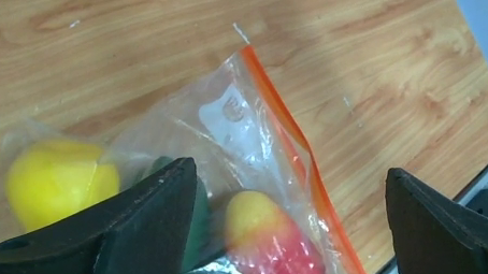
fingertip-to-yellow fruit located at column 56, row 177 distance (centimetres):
18.6
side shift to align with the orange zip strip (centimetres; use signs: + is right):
-2.3
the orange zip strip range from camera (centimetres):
37.8
